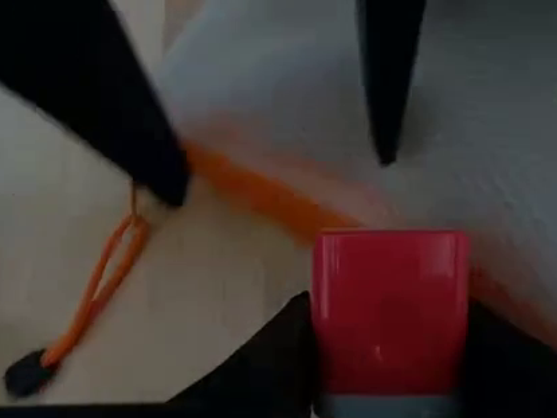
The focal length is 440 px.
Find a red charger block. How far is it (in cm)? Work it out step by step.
Location: (391, 309)
Opposite edges: (320, 356), (462, 356)
Size in pixels = 462 − 320 = 142 px
Real size ≈ 2.9 cm
Distance from the camera = focal length × real size ÷ size in pixels = 440 × 2.9 ÷ 142 = 9.0 cm
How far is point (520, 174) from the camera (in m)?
0.120
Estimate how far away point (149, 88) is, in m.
0.115
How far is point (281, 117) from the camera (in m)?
0.147
